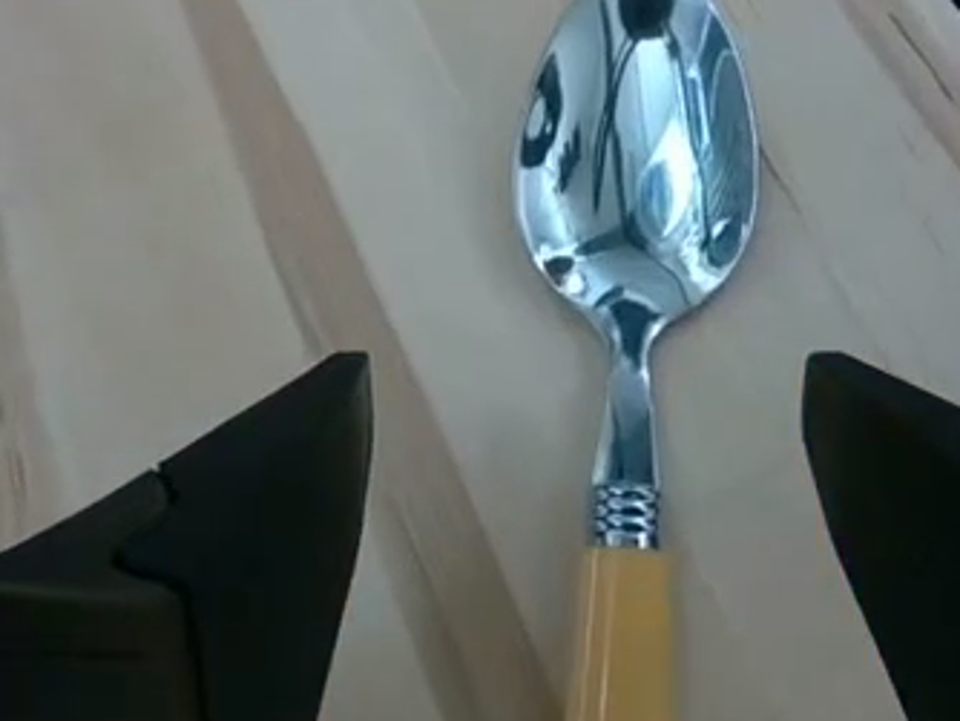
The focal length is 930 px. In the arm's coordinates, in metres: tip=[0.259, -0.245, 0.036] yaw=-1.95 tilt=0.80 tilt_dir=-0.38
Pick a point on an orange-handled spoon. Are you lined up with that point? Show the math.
Orange-handled spoon: at (636, 282)
Spot straight below the gripper: (570, 467)
Error right in the picture ≈ 0.010 m
Error up in the picture ≈ 0.026 m
Picture right, in the arm's axes = (cos(yaw), sin(yaw)) = (cos(-1.95), sin(-1.95)) = (-0.370, -0.929)
Picture up, in the arm's axes = (-sin(yaw), cos(yaw)) = (0.929, -0.370)
Move = error right × picture right + error up × picture up = 0.010 × (-0.370, -0.929) + 0.026 × (0.929, -0.370) = (0.020, -0.019) m
Target = tip + move = (0.259, -0.245) + (0.020, -0.019) = (0.279, -0.264) m
Length of the move = √(0.020² + (-0.019)²) = 0.028 m
Lined up (within 0.02 m)? 0.028 ≥ 0.02, so no
